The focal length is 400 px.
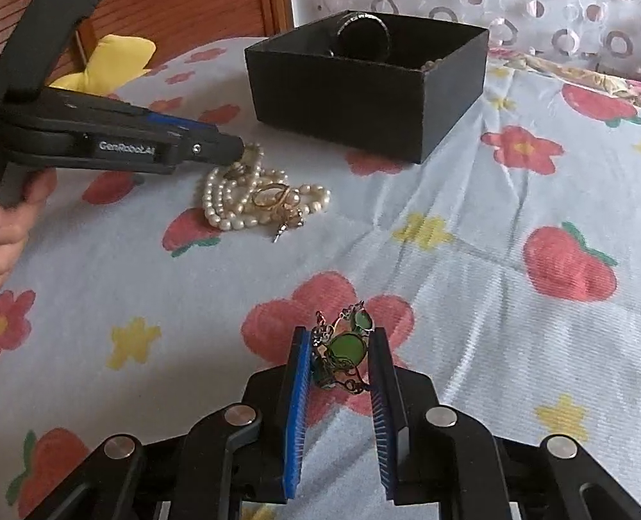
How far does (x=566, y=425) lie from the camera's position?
0.108m

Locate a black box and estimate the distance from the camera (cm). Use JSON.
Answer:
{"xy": [374, 100], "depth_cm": 20.0}

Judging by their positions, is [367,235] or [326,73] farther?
[326,73]

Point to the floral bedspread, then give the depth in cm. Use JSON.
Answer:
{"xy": [566, 196], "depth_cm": 18.7}

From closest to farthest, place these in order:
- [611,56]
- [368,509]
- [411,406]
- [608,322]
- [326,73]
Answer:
[411,406]
[368,509]
[608,322]
[326,73]
[611,56]

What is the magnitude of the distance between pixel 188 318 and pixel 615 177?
0.256 m

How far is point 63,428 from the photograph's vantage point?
125 millimetres

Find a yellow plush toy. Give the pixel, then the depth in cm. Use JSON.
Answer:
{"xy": [118, 55], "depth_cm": 58.1}

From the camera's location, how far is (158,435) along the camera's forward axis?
0.407 feet

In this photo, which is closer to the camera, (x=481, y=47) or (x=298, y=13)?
(x=481, y=47)

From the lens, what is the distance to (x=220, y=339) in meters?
0.151

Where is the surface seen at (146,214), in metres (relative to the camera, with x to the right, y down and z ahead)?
(-0.101, -0.026, 0.213)

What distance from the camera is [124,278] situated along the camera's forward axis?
0.180 meters

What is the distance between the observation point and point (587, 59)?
144.5 cm

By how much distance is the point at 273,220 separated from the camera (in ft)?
0.643

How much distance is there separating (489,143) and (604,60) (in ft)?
6.442

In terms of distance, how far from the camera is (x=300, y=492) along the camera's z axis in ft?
0.354

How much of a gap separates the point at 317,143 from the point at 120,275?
143 mm

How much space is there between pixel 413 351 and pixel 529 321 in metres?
0.049

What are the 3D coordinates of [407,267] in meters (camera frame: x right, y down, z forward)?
(0.037, 0.003, 0.166)
